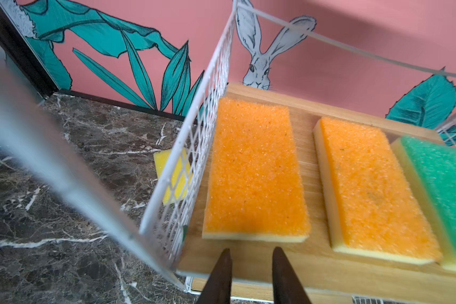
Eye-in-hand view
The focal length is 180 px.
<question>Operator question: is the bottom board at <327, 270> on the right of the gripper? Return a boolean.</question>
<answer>true</answer>
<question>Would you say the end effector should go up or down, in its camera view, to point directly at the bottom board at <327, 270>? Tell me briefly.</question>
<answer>Down, in its own frame.</answer>
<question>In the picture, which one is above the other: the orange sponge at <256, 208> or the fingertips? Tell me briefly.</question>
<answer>In the picture, the orange sponge at <256, 208> is above the fingertips.</answer>
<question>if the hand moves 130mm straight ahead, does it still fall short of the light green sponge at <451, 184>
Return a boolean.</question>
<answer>false</answer>
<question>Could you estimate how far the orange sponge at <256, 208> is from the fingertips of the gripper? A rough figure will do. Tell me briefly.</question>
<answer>roughly 29mm</answer>
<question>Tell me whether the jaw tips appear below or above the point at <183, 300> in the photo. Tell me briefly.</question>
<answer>In the photo, the jaw tips are above the point at <183, 300>.</answer>
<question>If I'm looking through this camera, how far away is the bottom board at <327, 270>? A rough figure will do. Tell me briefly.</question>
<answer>Depth: 121mm.</answer>
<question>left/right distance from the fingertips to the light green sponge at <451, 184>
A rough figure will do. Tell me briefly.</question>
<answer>Roughly 181mm to the right for the light green sponge at <451, 184>.</answer>
